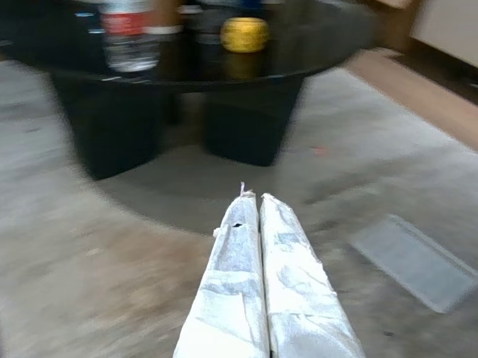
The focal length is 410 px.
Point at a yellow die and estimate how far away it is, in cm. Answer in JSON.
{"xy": [244, 31], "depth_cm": 74.3}
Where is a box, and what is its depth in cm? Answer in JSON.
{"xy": [395, 20], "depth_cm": 190.5}
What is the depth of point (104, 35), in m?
0.802
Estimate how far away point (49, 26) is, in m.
0.810
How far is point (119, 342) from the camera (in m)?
0.812
